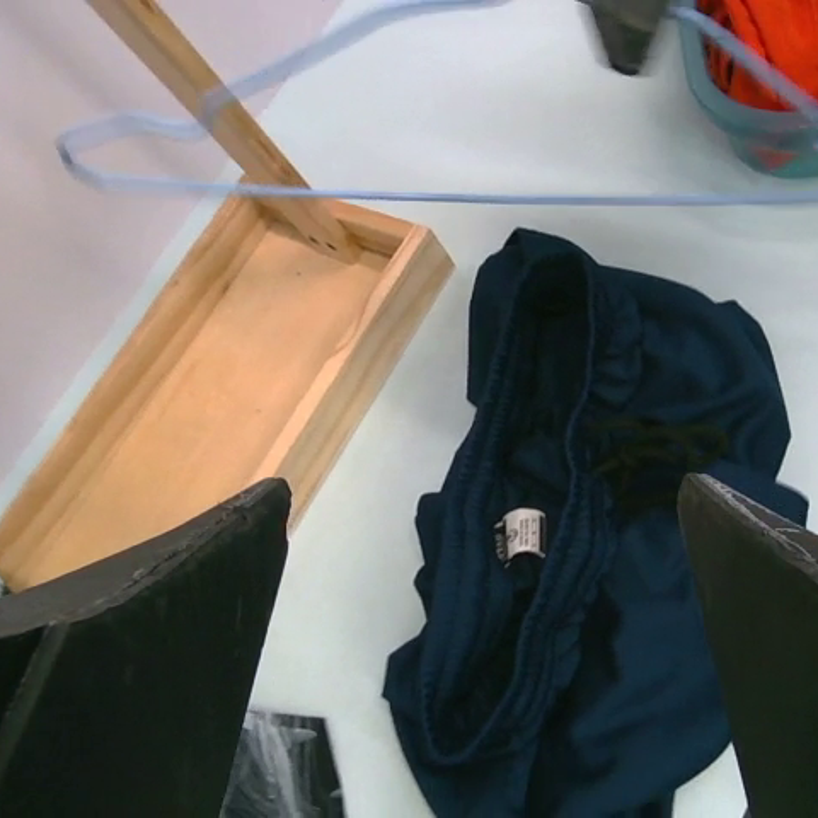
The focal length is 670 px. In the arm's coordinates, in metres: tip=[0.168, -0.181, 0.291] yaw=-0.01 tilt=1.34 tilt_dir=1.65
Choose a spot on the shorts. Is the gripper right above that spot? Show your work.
Shorts: pixel (622, 512)
Where the gripper would land: (648, 628)
Offset right in the picture ≈ -0.009 m
Offset up in the picture ≈ 0.067 m
Picture right, in the arm's axes = (cos(yaw), sin(yaw)) = (cos(-0.01), sin(-0.01)) = (1.000, -0.010)
Picture up, in the arm's axes = (-sin(yaw), cos(yaw)) = (0.010, 1.000)
Move = offset right * picture right + offset up * picture up = -0.009 * (1.000, -0.010) + 0.067 * (0.010, 1.000) = (-0.008, 0.067) m
Goal = tip + move = (0.168, -0.181) + (-0.008, 0.067) = (0.160, -0.114) m
Length of the move = sqrt((-0.008)^2 + 0.067^2) = 0.067 m
Lined up (within 0.02 m)? 0.067 >= 0.02, so no
